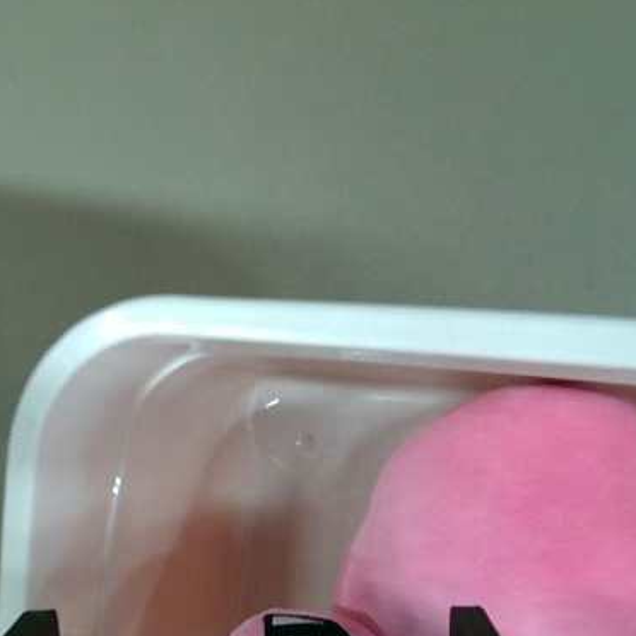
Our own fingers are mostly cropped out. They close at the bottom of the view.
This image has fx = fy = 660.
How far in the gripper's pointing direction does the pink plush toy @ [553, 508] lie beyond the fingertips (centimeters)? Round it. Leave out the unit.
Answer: 4
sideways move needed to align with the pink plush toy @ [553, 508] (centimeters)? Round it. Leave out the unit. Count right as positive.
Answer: +9
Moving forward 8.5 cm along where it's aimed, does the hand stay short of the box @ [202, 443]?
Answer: yes
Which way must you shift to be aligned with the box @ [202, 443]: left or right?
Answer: left
